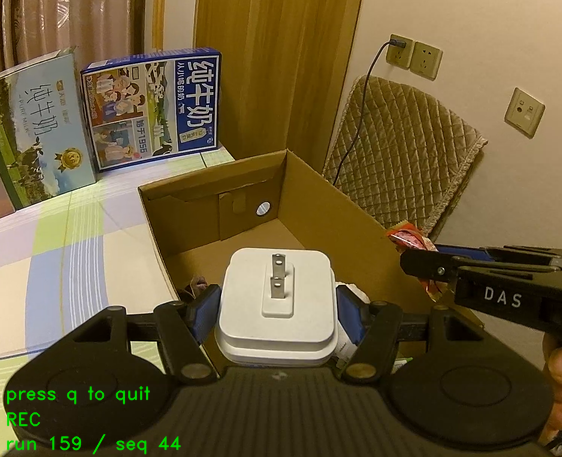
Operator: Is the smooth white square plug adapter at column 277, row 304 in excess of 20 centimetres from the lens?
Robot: No
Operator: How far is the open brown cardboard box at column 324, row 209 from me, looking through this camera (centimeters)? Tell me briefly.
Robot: Around 36.5 centimetres.
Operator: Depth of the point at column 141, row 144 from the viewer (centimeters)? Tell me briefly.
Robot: About 51.8 centimetres.
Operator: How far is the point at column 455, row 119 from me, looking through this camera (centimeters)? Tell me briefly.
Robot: It's roughly 53.0 centimetres from the lens.
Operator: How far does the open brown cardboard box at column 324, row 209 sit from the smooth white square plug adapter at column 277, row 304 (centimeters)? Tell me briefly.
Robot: It comes to 25.2 centimetres.
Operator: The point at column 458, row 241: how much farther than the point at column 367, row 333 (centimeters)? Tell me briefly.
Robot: Just about 59.8 centimetres.
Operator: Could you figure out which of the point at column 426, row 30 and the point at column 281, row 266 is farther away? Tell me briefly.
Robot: The point at column 426, row 30 is farther.
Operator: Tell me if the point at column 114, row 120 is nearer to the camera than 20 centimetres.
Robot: No
